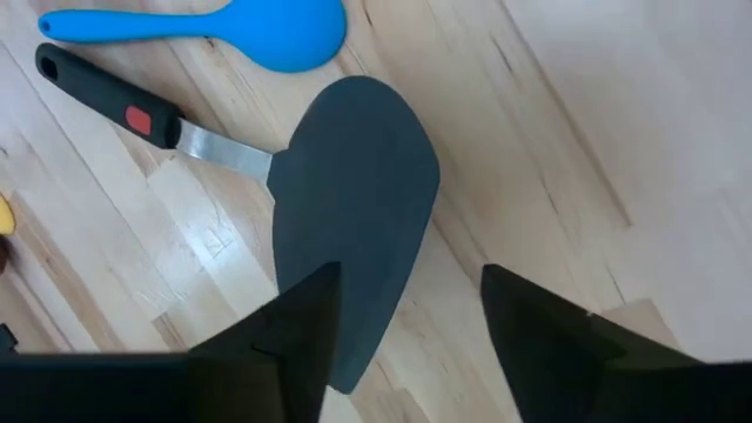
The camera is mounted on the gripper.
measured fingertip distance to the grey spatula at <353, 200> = 46 mm.
